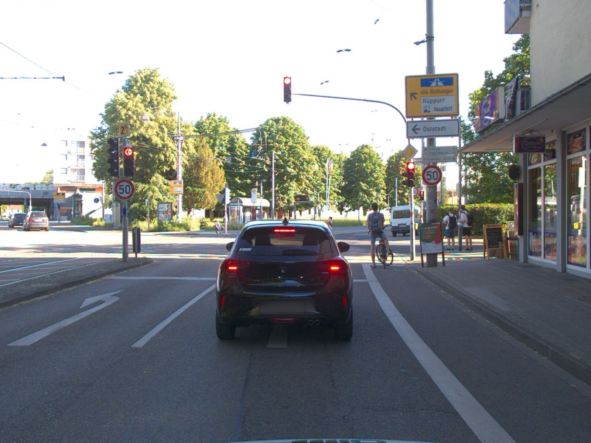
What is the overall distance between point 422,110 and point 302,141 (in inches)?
2318

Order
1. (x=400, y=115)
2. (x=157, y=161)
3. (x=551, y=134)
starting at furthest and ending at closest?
(x=157, y=161) > (x=400, y=115) > (x=551, y=134)

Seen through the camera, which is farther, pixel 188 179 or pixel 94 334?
pixel 188 179

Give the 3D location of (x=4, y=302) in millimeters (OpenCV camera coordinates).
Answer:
(-4609, 1229, 9562)

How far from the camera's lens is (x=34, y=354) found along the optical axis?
6.44 metres

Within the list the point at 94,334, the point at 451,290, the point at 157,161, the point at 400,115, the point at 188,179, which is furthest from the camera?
the point at 188,179

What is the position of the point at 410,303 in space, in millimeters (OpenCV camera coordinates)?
(2036, 1385, 10497)

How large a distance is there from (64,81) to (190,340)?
13563mm

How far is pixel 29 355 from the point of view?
253 inches

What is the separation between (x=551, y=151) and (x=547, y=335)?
27.8 feet

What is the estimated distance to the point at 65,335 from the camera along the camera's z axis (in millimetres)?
7465

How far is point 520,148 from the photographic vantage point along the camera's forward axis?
13778mm

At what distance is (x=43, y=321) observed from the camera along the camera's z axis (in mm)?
8548

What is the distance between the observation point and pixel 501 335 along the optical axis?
7.70 m

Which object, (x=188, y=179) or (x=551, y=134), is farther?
(x=188, y=179)

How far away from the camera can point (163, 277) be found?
1440 centimetres

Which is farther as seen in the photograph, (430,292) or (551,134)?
(551,134)

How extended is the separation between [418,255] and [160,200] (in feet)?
140

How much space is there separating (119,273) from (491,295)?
9251mm

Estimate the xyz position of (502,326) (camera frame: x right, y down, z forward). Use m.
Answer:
(2.90, 1.40, 8.31)

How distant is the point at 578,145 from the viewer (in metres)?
13.0

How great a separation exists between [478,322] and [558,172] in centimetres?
671

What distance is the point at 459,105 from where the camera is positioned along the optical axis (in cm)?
1729
